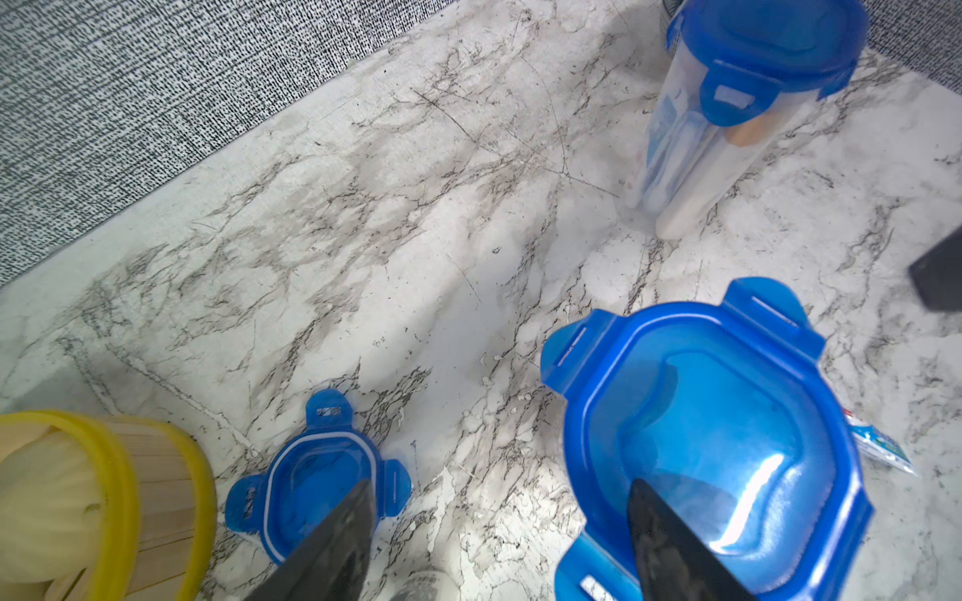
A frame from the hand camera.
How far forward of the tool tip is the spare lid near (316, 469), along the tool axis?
3.7 inches
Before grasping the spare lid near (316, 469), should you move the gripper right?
Nope
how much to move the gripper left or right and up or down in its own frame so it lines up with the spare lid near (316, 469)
Left 4.7 inches, down 4.3 inches
